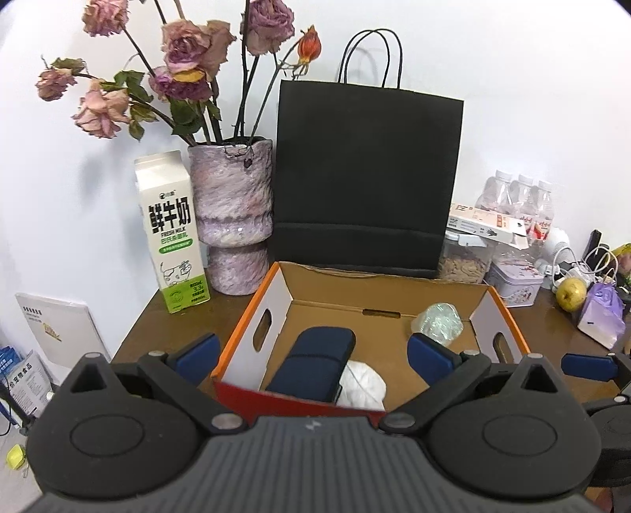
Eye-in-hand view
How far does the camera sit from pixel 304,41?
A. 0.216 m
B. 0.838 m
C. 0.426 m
A.
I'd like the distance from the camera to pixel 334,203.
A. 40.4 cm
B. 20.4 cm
A.
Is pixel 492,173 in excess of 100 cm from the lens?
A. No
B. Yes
A.
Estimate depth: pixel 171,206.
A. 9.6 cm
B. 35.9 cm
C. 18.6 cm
B.
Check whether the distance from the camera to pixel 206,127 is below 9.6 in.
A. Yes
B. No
B.
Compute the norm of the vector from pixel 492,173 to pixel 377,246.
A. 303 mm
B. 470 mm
A.
